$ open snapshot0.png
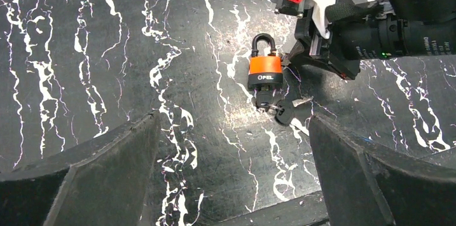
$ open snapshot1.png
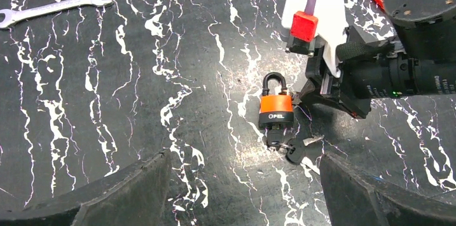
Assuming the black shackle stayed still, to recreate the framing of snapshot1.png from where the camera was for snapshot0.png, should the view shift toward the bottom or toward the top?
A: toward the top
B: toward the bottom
A
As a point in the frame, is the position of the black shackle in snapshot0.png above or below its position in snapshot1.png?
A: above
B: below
A
